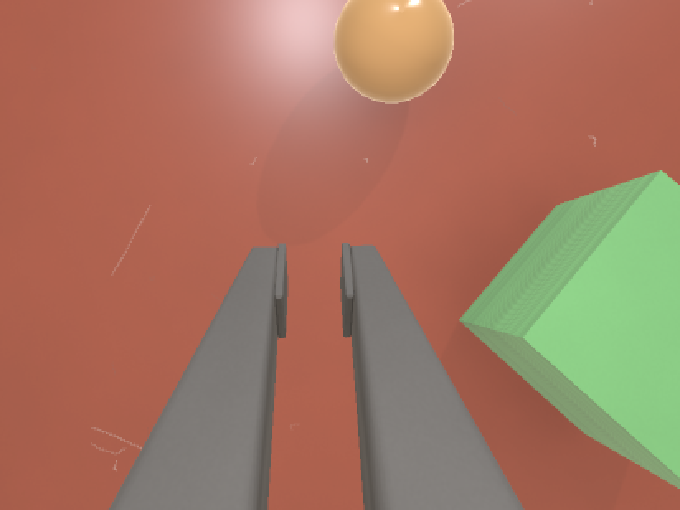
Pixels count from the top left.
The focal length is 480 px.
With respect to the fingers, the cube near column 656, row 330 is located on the right.
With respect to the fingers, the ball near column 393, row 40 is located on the right.
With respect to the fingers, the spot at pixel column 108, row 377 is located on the left.
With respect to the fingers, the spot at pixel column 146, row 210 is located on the left.
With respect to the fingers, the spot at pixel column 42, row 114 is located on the left.
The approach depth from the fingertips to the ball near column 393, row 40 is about 6.8 cm.
